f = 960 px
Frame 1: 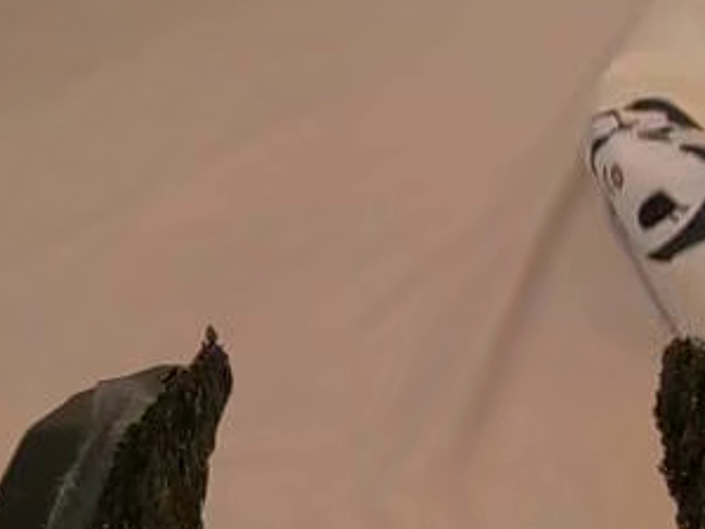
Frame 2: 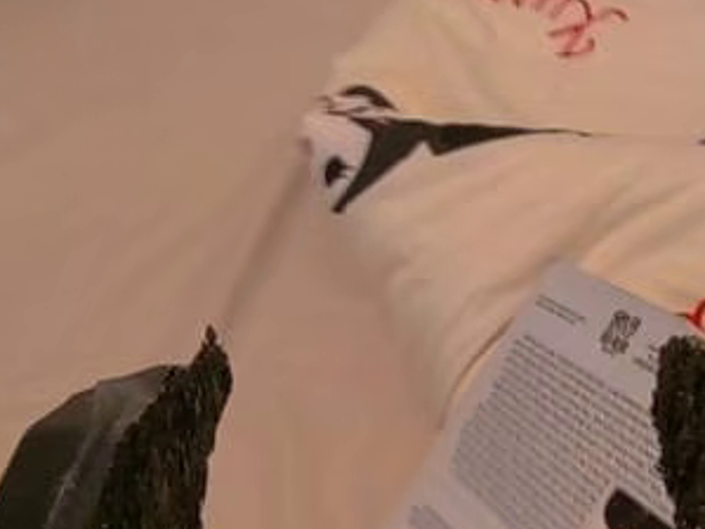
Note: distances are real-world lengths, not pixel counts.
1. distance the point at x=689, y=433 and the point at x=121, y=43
32.3 inches
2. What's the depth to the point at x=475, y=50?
24.1 inches
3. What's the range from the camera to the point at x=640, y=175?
16.1 inches
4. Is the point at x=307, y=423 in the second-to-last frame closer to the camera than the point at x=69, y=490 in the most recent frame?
No
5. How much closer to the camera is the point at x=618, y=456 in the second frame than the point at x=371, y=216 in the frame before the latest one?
10.4 inches
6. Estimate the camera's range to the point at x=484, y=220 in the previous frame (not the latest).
21.9 inches
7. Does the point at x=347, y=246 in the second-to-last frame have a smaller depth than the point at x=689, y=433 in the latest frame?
No
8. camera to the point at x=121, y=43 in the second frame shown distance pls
33.8 inches
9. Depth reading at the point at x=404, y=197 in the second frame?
18.3 inches
